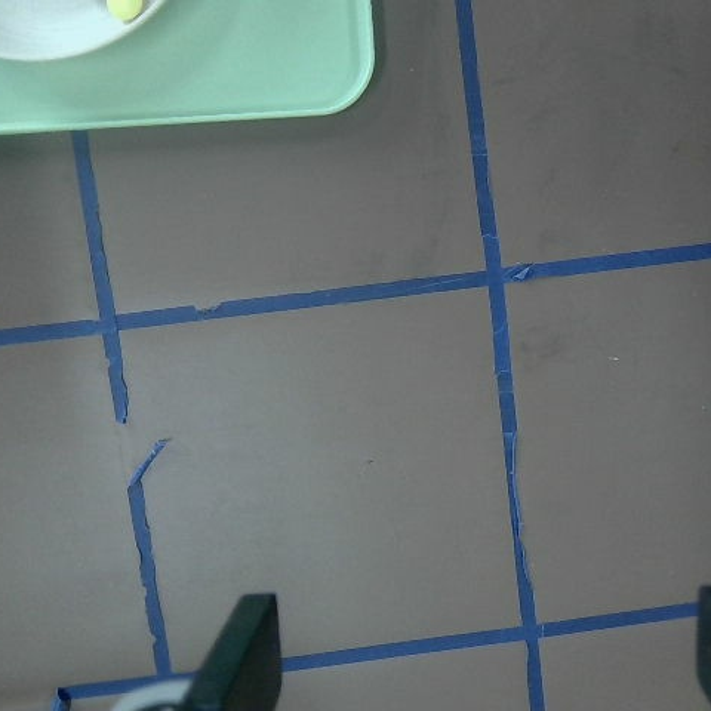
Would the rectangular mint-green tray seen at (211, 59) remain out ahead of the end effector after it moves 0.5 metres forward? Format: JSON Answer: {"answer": false}
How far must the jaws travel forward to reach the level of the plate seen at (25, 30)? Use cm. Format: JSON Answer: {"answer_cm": 26.8}
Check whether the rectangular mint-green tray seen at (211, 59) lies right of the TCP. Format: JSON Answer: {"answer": false}
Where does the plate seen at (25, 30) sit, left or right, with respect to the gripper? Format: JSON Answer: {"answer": "left"}
